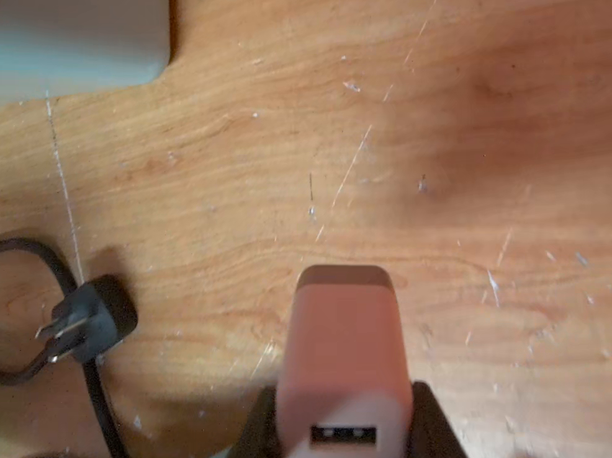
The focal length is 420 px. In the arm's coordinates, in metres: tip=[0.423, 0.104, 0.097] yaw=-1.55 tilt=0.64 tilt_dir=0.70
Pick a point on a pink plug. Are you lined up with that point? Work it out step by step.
Pink plug: pixel (343, 341)
Where the gripper would land if it went straight down: (346, 407)
Offset right in the image ≈ 0.005 m
Offset up in the image ≈ 0.019 m
Image right, in the arm's axes = (cos(yaw), sin(yaw)) = (cos(-1.55), sin(-1.55)) = (0.021, -1.000)
Image up, in the arm's axes = (-sin(yaw), cos(yaw)) = (1.000, 0.021)
Move = offset right * image right + offset up * image up = 0.005 * (0.021, -1.000) + 0.019 * (1.000, 0.021) = (0.019, -0.005) m
New position = tip + move = (0.423, 0.104) + (0.019, -0.005) = (0.442, 0.099) m
Length of the move = sqrt(0.019^2 + (-0.005)^2) = 0.01965 m
Lined up (within 0.02 m)? 0.01965 < 0.02, so yes
